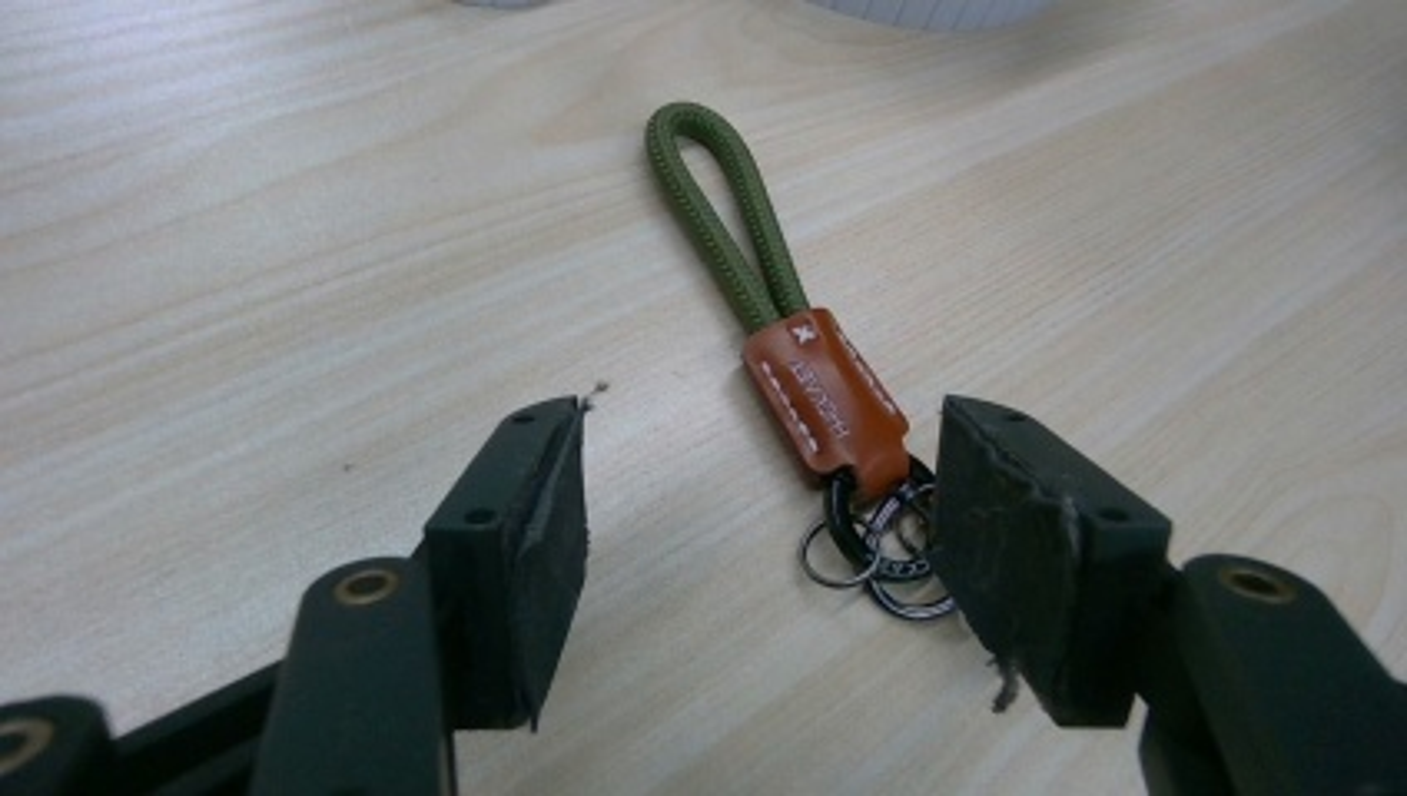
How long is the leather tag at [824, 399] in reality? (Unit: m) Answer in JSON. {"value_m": 0.042}
